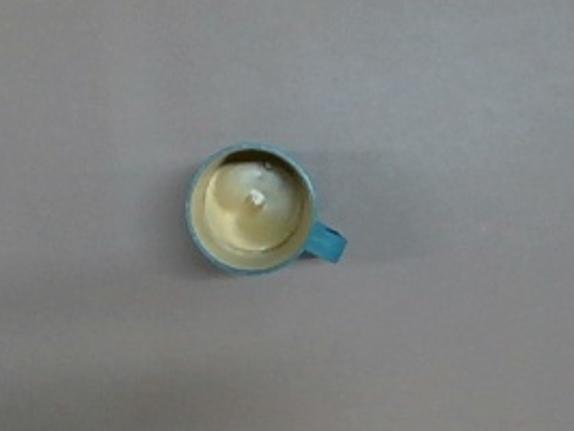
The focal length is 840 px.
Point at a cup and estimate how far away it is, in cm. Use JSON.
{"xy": [249, 205], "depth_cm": 61.3}
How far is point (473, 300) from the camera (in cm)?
62.8
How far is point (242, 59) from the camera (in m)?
0.606
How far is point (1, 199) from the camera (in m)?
0.614
